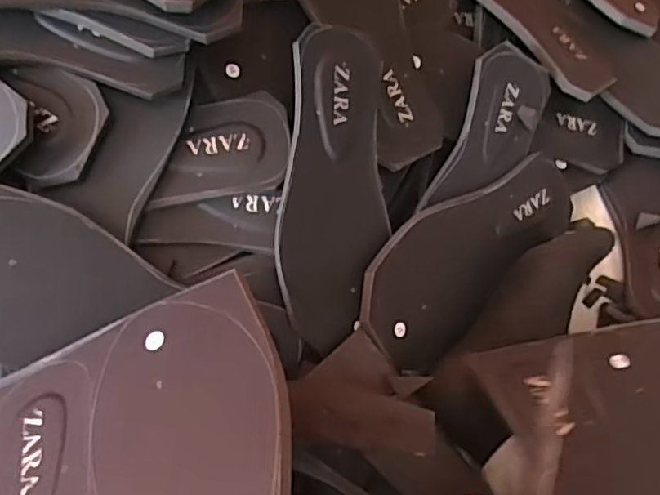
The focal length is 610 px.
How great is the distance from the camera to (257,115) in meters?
0.466

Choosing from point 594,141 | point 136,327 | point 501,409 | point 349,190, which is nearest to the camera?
point 136,327

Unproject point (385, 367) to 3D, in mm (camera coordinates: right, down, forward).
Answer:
(40, 87, 443)

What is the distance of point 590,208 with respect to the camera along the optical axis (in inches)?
23.84

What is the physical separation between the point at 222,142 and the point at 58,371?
0.199m

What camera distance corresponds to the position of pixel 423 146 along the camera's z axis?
514mm

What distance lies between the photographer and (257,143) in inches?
18.20

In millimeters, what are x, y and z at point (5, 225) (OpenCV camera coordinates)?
(-201, -13, 378)

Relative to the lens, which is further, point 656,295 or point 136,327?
point 656,295

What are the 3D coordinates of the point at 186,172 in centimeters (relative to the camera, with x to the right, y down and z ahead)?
(-10.6, -5.5, 45.2)

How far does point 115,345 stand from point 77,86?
0.186m

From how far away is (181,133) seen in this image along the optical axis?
451 millimetres

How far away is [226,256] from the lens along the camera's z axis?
0.464 metres

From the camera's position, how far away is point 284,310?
1.469 feet

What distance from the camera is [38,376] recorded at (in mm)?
352

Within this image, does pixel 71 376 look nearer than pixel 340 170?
Yes

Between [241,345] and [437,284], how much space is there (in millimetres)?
226

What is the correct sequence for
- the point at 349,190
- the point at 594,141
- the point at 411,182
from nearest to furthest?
the point at 349,190 < the point at 411,182 < the point at 594,141

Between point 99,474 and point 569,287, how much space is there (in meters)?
0.374

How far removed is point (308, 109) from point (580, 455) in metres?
0.307

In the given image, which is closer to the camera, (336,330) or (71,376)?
(71,376)

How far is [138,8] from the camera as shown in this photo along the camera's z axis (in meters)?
0.404

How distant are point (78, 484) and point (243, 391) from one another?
3.73 inches
